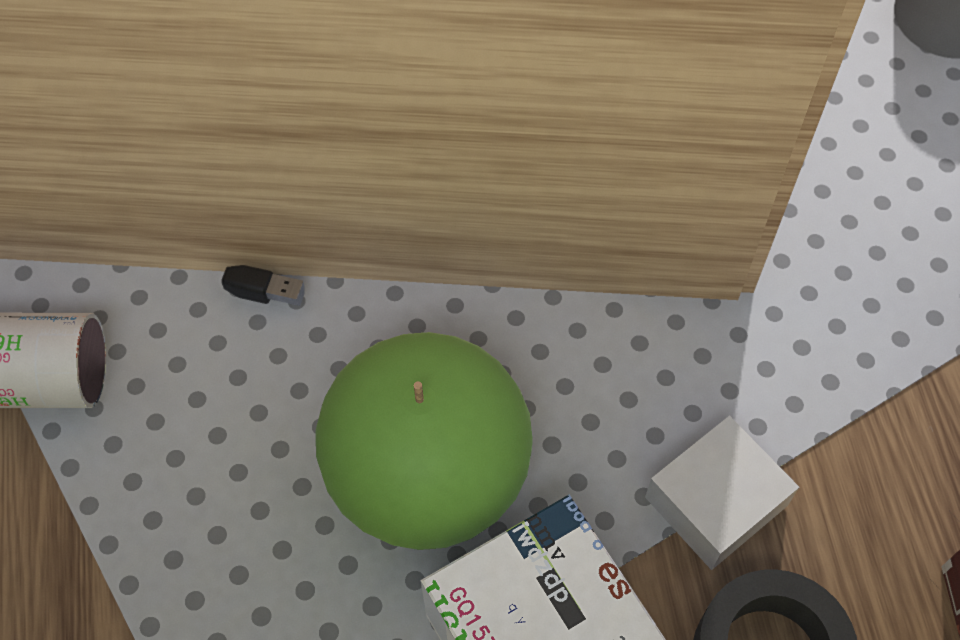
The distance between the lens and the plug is 46.3 cm.
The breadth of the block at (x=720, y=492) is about 3.9 cm.
